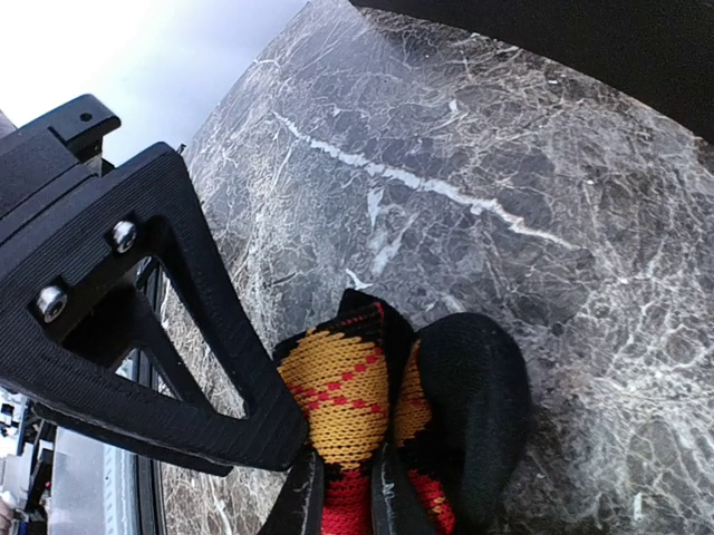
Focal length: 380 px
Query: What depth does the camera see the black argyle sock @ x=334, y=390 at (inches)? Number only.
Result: 3.4
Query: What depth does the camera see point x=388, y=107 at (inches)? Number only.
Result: 7.3
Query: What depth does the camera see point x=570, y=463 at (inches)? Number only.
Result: 2.8
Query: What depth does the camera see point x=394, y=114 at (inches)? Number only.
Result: 7.1
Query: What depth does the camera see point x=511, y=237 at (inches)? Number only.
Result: 4.3
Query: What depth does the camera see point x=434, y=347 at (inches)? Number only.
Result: 3.8
